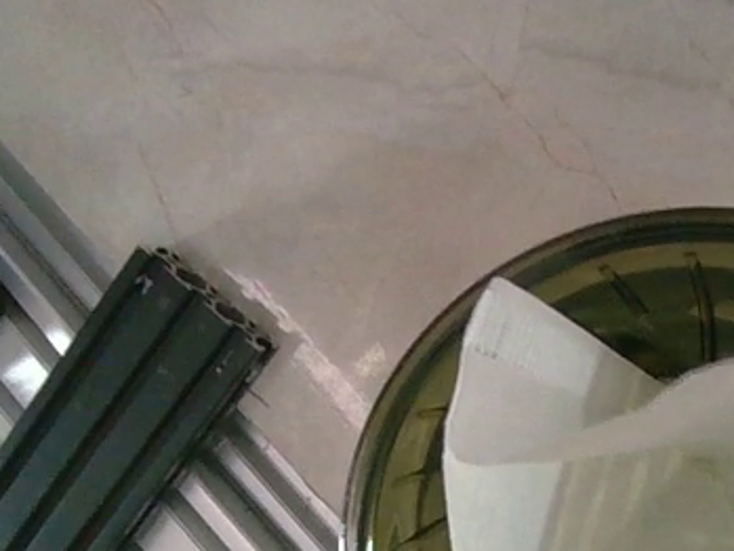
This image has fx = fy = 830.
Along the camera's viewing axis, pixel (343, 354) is 30 cm out.
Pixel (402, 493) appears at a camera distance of 13 cm.
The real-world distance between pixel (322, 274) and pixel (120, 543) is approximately 13 cm.
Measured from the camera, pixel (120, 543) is 32 cm away.
